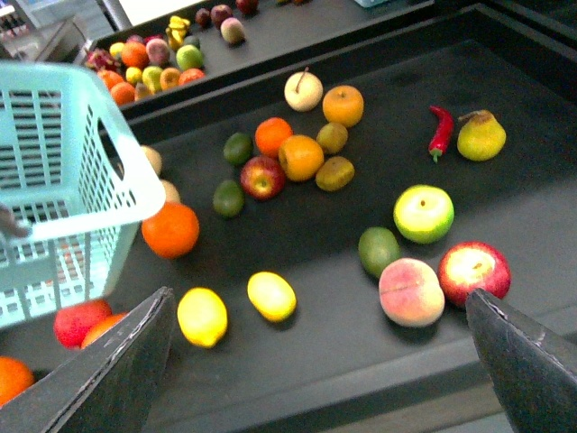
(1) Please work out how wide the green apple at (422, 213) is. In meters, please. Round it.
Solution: 0.08
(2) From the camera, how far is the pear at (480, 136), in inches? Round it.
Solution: 23
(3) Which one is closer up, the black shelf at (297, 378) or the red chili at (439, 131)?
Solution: black shelf
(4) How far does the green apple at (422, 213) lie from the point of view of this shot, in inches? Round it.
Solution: 19
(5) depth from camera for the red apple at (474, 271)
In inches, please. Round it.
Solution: 16
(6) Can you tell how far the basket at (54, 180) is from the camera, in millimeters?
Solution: 558
